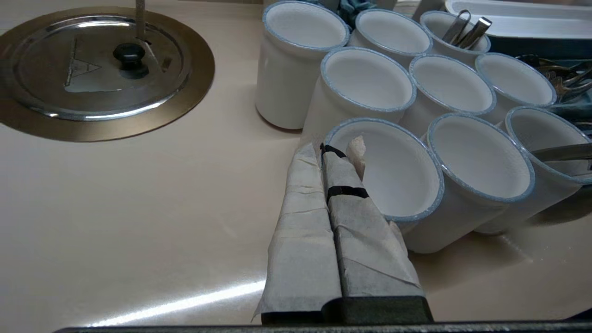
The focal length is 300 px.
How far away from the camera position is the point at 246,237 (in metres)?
0.327

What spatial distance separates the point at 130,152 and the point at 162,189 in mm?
68

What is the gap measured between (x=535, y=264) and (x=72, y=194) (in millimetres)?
550

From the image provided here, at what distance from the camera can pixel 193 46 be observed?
486 millimetres

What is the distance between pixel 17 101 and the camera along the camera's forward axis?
0.364 metres

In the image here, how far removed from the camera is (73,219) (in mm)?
303

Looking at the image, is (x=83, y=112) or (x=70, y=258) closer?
(x=70, y=258)

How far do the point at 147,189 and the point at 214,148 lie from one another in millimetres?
94

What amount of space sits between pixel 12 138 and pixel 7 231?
0.399 ft

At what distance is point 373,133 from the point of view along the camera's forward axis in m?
0.250

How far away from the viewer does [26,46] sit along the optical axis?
413mm

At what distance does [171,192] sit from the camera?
340mm

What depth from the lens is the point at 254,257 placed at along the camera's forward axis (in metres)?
0.316

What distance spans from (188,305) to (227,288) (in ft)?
0.124

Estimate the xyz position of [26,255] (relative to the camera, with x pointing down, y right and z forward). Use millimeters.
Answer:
(83, -255, 277)

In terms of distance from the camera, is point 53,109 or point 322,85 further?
point 53,109

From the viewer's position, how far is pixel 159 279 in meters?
0.286

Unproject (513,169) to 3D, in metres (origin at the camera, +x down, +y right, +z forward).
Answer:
(0.001, 0.186, 0.258)

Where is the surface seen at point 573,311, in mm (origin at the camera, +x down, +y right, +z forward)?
(164, 314, 340)

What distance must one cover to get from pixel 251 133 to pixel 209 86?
0.106m
